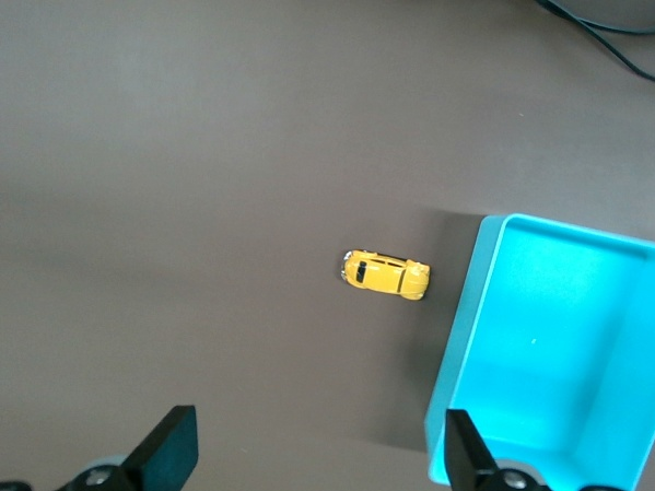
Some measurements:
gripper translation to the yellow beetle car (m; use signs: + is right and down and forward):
0.035, -0.011, 0.351
